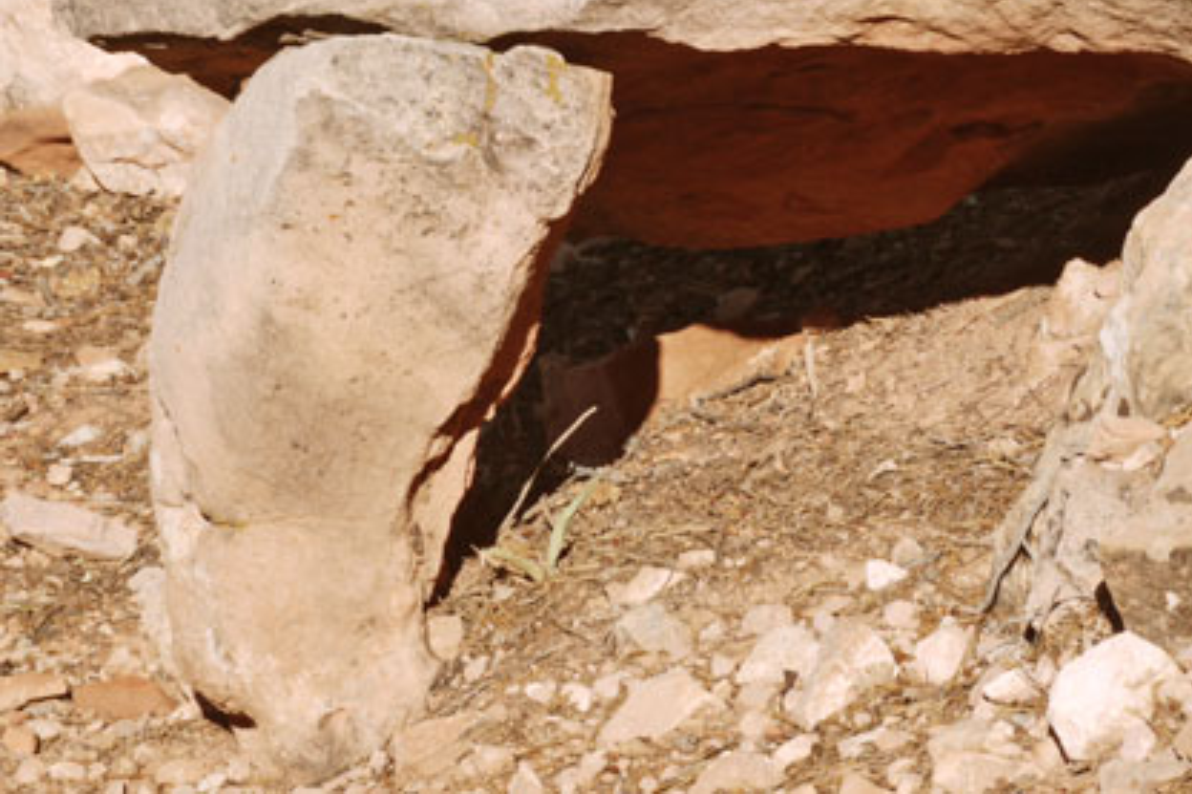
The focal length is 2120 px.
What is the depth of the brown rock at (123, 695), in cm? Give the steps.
Endpoints: (71, 700), (172, 697)
Physical span: about 21.4 cm
Span in pixels = sqrt((172 - 71)^2 + (700 - 697)^2) = 101 px
Distance = focal length * physical span / span in pixels = 2120 * 21.4 / 101 = 449.2 cm
